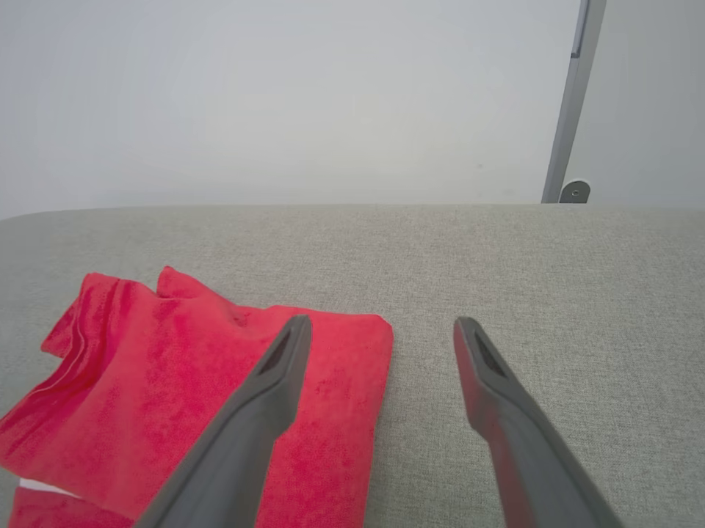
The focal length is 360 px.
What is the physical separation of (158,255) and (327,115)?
324 millimetres

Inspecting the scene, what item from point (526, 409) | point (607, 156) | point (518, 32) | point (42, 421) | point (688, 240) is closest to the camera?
point (526, 409)

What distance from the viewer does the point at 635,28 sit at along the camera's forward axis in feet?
1.419

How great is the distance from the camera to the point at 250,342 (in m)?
0.204

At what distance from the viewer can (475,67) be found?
1.539 feet

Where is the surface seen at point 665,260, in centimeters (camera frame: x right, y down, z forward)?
(26.6, -0.3, 28.6)

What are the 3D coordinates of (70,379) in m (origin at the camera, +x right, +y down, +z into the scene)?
(-0.172, 0.071, 0.228)

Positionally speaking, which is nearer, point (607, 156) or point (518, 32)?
point (518, 32)

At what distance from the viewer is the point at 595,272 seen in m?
0.284

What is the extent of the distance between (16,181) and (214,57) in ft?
1.957

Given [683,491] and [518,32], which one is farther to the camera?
[518,32]

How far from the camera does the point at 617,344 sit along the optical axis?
231 mm

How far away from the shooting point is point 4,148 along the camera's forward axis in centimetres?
74.5

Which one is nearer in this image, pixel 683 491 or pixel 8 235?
pixel 683 491

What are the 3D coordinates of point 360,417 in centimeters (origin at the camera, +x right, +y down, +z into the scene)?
(0.4, 7.7, 18.1)

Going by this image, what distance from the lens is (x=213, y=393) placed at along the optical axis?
19.2 centimetres

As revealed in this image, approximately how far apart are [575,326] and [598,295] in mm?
43

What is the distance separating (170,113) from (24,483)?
568mm

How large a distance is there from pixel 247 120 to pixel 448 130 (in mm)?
320

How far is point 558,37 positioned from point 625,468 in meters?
0.475

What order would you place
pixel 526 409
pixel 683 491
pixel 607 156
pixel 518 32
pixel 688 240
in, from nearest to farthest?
pixel 526 409 → pixel 683 491 → pixel 688 240 → pixel 518 32 → pixel 607 156

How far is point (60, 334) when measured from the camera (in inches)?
9.81

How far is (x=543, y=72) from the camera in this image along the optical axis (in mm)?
455
